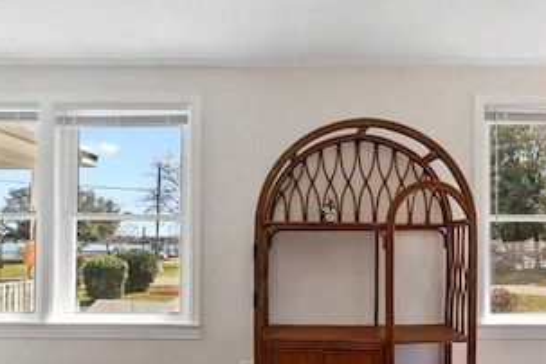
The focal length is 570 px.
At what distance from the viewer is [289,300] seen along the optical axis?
12.1ft

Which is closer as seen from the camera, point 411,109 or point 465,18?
point 465,18

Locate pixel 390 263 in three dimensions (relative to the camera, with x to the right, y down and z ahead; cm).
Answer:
(66, 46, 312)

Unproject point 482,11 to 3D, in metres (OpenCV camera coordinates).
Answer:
(1.09, -0.87, 2.92)

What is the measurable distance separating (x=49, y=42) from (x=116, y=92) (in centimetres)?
51

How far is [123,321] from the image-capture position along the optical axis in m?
3.85

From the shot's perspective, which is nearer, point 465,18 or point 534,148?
point 465,18

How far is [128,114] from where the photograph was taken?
4.01 metres

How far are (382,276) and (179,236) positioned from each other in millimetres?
1404

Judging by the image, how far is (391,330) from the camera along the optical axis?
310cm

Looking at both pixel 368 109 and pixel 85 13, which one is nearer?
pixel 85 13

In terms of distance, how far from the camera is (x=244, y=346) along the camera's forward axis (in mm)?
3716

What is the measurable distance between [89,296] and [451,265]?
244 centimetres

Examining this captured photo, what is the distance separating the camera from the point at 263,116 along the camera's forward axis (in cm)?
385

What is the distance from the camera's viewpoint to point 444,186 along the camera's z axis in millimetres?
3177

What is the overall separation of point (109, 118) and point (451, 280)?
2.52 metres

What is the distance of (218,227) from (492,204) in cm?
186

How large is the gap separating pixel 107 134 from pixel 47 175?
1.55 feet

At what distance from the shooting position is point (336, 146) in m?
3.73

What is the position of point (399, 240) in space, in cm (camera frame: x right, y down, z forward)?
(84, 39, 366)

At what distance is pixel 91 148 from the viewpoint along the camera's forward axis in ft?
13.3
